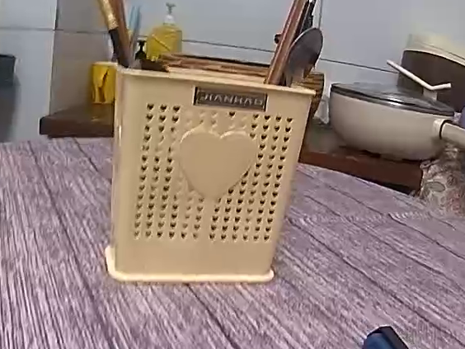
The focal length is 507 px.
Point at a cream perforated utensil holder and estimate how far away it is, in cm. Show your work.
Pixel: (194, 182)
Edge pixels: (112, 174), (290, 185)
Apparent size = √((290 − 112)² + (185 − 174)²) = 178 px
Actual size ≈ 13.2 cm
Distance from the camera = focal length × actual size / apparent size = 507 × 13.2 / 178 = 37.6 cm
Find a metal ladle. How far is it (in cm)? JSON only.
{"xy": [301, 50], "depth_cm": 40.8}
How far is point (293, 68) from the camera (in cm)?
40.5
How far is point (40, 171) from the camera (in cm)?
62.0
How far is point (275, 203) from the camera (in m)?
0.376
